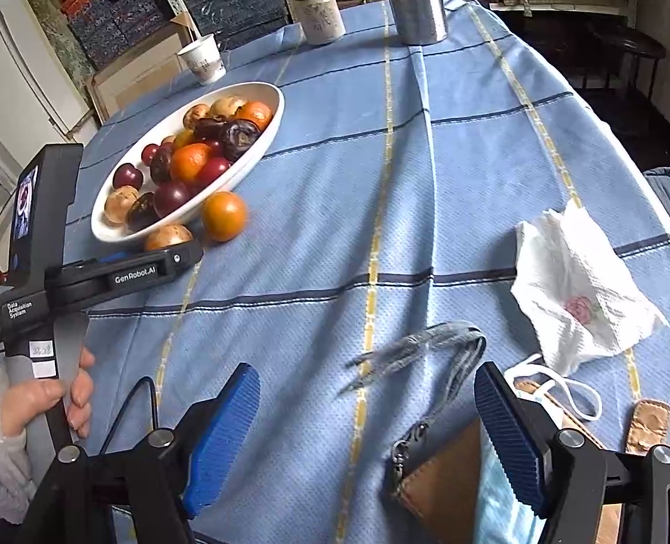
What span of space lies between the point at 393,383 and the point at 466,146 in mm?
194

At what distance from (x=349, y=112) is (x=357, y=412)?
0.285 m

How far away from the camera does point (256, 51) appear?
1.854ft

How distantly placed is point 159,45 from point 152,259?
1460 mm

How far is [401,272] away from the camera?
0.205m

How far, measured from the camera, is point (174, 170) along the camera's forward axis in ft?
0.981

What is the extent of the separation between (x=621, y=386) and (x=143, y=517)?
199mm

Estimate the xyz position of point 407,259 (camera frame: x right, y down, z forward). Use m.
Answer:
(0.044, -0.008, 0.209)

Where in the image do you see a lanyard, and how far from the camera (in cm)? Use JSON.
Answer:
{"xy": [424, 344], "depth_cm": 17.0}

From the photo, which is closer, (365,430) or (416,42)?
(365,430)

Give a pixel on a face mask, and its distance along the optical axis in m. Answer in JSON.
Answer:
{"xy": [504, 527], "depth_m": 0.092}

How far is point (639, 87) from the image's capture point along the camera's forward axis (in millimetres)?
994

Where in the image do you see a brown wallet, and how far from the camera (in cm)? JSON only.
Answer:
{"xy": [441, 492], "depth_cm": 12.4}

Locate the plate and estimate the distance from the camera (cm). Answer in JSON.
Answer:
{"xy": [258, 150], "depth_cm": 28.6}

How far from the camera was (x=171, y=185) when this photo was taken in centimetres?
28.2

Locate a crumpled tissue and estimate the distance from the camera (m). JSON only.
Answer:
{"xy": [584, 298], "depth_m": 0.153}

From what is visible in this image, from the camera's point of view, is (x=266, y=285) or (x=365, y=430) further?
(x=266, y=285)

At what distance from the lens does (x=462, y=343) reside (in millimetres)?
169

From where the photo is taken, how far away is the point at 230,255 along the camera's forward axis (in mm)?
271

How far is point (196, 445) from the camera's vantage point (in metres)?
0.075

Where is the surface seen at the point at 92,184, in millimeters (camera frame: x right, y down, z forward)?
(-425, -151, 493)
